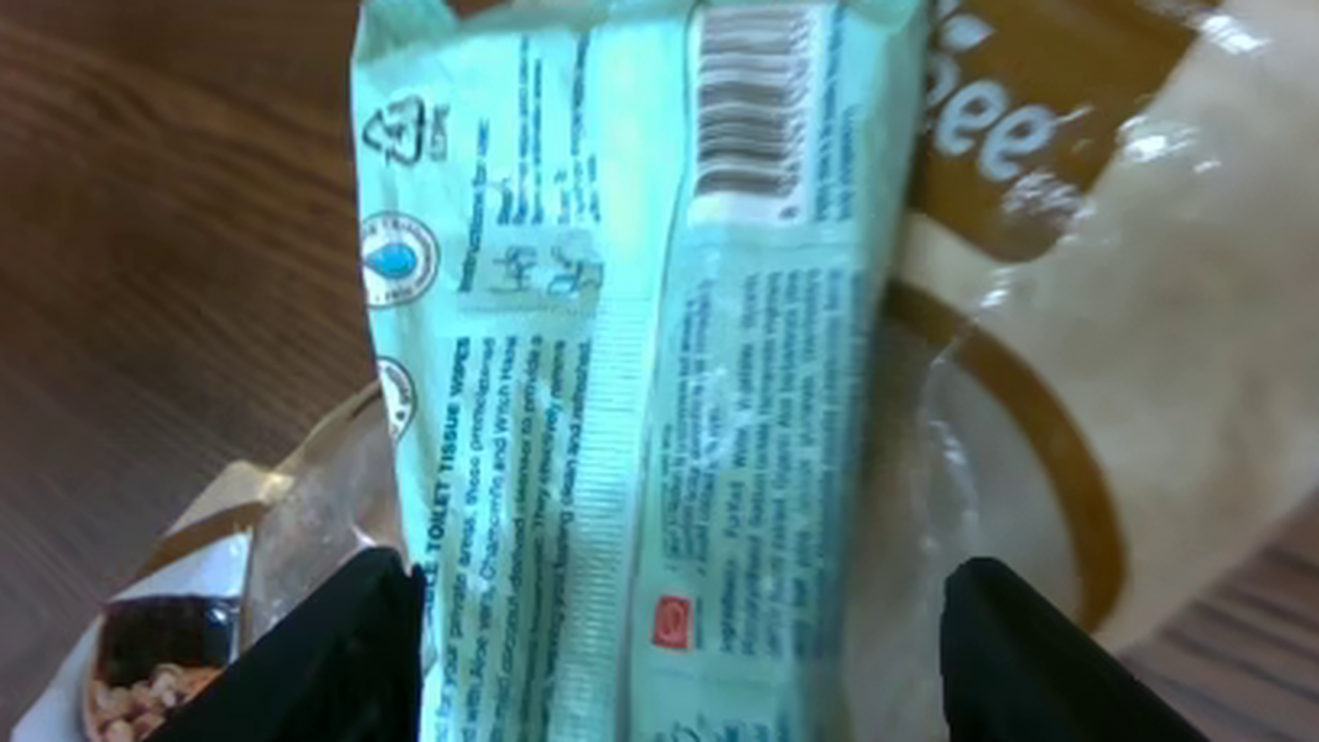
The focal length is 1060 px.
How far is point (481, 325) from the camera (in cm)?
12.8
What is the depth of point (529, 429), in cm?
12.2
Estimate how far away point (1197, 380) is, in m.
0.121
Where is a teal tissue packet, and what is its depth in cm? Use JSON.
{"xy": [636, 147], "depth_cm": 12.9}
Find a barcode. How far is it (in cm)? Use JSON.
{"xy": [759, 43], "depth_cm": 12.8}
